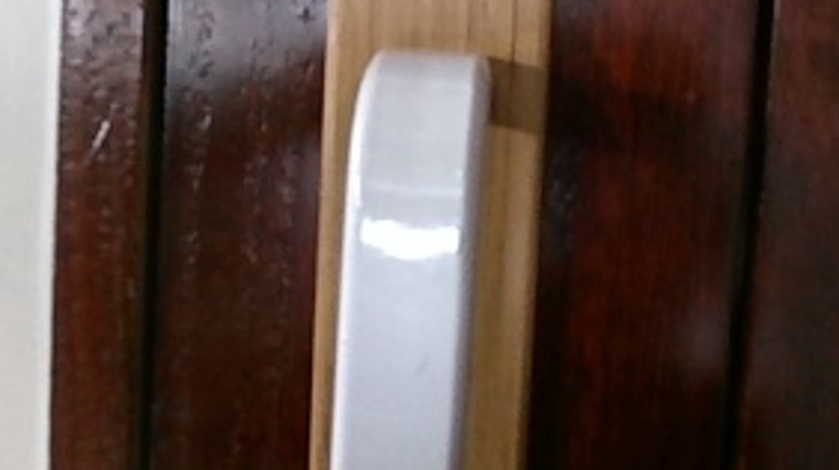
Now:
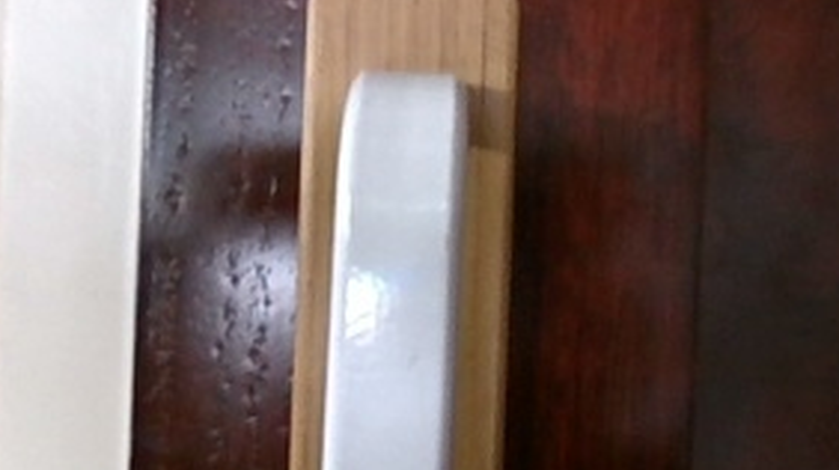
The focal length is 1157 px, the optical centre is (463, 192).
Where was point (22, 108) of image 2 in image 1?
out of view
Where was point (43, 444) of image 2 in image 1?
out of view
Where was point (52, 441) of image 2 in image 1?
out of view
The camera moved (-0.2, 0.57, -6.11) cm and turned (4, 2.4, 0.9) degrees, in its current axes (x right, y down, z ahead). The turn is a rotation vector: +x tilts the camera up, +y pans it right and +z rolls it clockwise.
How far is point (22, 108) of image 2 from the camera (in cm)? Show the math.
In image 1: out of view, so can't triangulate
Depth by eye ≈ 21.9 cm
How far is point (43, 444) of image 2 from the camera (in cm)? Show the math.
In image 1: out of view, so can't triangulate
Depth by eye ≈ 22.1 cm
